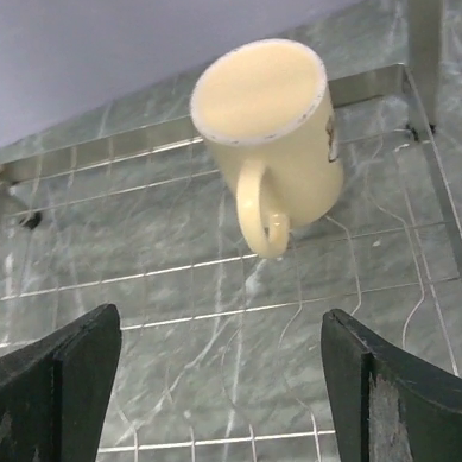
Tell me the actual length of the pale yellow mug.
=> around 120 mm
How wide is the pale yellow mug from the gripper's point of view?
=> My estimate is 73 mm.
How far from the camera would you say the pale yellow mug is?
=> 254 mm.
